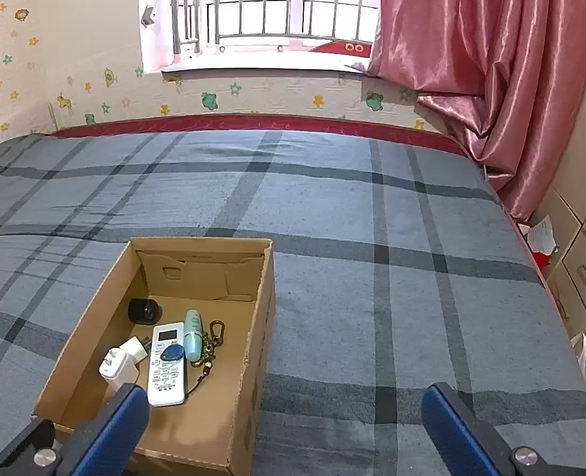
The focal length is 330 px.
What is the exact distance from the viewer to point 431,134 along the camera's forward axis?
4.275 ft

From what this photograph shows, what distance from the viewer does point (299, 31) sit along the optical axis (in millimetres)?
1660

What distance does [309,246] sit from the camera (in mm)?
614

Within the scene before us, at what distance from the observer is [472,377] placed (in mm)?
388

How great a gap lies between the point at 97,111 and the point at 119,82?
0.705ft

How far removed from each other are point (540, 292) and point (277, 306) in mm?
511

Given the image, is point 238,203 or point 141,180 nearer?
point 238,203

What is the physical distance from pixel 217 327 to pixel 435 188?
653 mm

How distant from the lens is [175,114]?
141.5cm

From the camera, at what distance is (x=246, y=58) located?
1.419 metres

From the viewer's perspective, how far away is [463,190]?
813 millimetres

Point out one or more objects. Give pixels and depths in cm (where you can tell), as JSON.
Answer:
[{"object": "open cardboard box", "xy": [257, 347]}, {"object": "white remote", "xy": [168, 367], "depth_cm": 37.6}, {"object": "teal tube", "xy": [192, 329], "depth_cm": 42.3}, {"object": "pink curtain", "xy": [483, 51], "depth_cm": 102.5}]

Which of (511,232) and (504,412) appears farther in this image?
(511,232)

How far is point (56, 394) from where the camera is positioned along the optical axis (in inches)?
10.39

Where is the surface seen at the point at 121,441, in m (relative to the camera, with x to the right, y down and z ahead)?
(-0.054, 0.061, 0.079)

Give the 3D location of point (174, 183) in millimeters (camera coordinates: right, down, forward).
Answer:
(-297, -146, 805)

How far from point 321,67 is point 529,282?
109.5cm

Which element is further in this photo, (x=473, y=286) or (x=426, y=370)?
(x=473, y=286)
